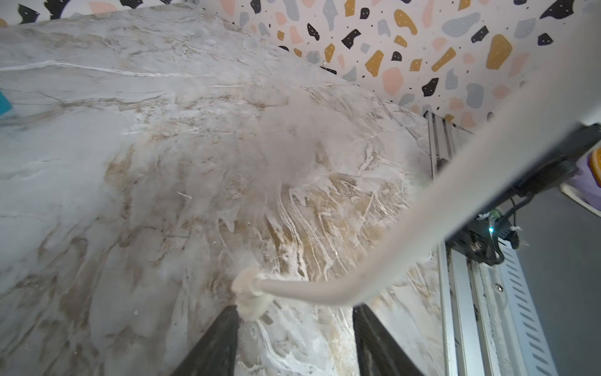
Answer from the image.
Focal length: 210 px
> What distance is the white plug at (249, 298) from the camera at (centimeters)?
roughly 18.9 centimeters
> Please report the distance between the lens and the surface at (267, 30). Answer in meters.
roughly 0.595 meters
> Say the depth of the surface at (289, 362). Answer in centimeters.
roughly 17.1 centimeters
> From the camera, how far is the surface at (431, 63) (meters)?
roughly 0.515 meters
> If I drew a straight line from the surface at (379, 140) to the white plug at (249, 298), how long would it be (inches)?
roughly 14.0 inches
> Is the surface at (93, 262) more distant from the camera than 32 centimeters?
no
